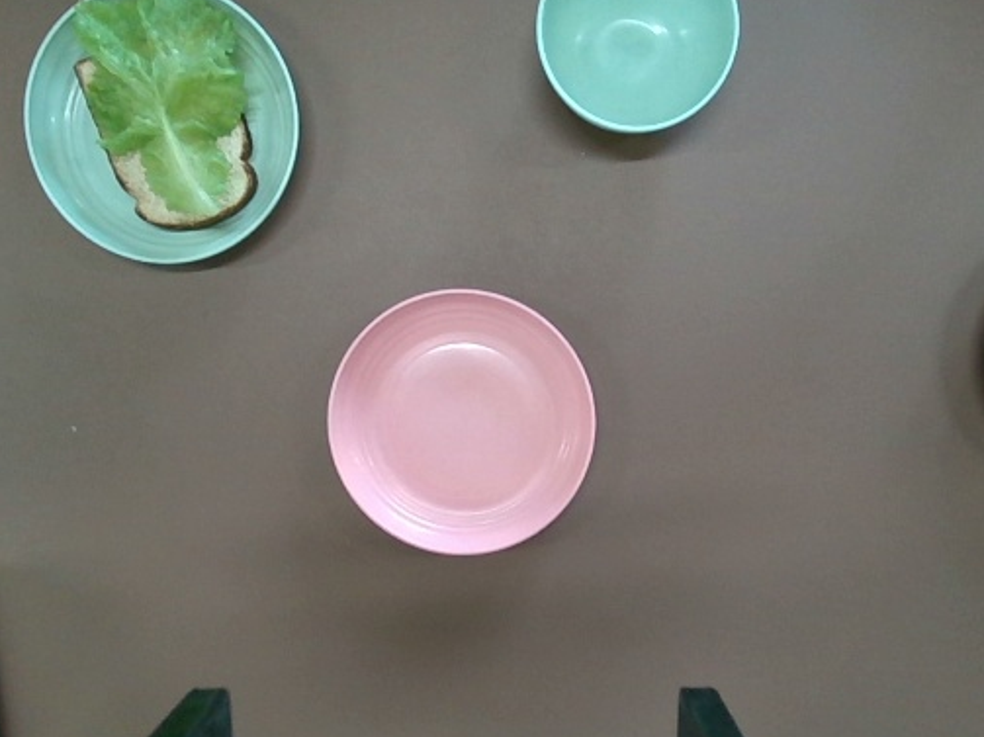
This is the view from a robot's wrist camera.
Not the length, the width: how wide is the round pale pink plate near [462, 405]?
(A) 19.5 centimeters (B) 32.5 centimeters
A
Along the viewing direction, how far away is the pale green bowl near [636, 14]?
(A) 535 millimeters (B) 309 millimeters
A
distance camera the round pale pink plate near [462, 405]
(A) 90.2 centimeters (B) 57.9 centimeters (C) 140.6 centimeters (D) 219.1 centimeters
B
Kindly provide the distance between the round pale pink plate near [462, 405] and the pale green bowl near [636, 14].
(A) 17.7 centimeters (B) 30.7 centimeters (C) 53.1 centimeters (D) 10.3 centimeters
B
